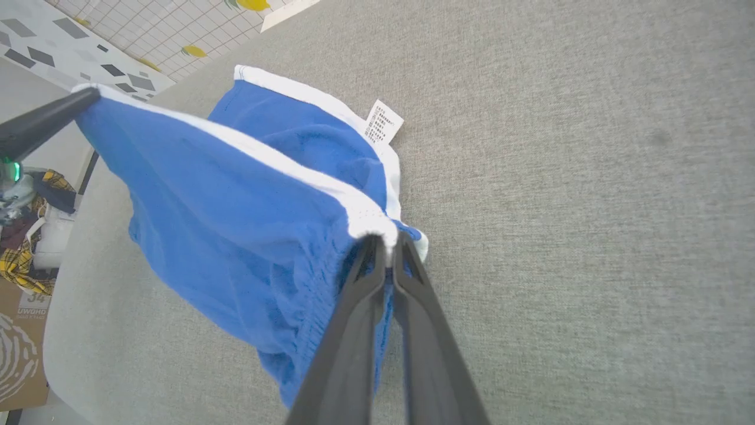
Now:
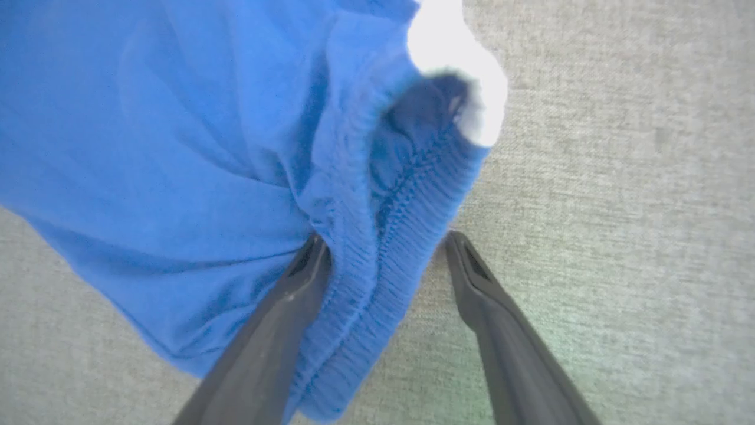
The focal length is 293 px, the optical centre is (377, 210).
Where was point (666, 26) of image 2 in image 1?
[561, 117]
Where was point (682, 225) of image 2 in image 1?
[595, 241]
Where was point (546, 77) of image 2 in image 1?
[488, 167]
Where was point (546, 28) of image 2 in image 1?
[484, 138]
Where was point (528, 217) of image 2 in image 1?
[491, 252]
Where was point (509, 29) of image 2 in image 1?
[462, 144]
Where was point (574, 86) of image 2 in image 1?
[506, 168]
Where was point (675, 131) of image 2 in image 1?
[577, 181]
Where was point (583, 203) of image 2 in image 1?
[524, 238]
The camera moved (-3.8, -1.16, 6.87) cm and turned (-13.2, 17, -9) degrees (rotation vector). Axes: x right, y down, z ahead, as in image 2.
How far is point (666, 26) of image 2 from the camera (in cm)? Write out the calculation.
In image 1: (561, 117)
Lens distortion: too large to triangulate
Depth by eye ≈ 9.3 cm
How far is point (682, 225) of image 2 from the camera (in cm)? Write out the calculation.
In image 1: (595, 241)
Lens distortion: too large to triangulate
Depth by eye ≈ 8.6 cm
